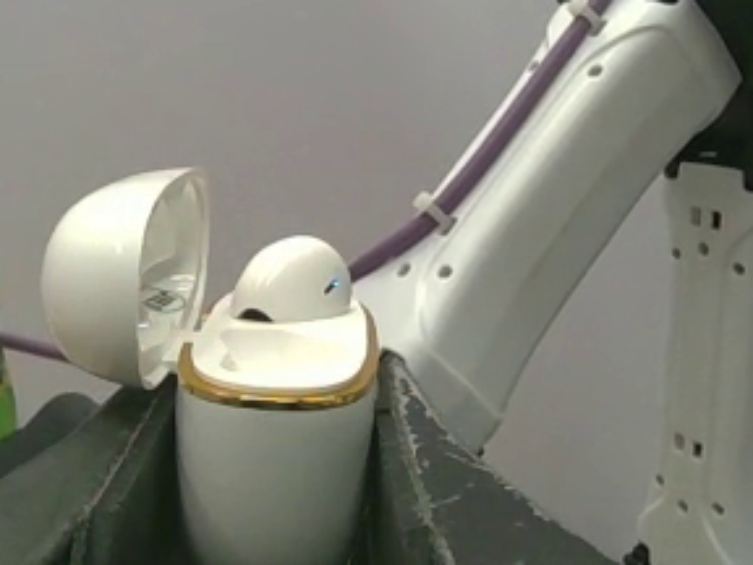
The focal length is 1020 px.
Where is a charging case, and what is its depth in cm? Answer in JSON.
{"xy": [275, 404], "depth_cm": 10.9}
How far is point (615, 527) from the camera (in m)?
0.799
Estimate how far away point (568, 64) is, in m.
0.384
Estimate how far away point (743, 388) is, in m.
0.431
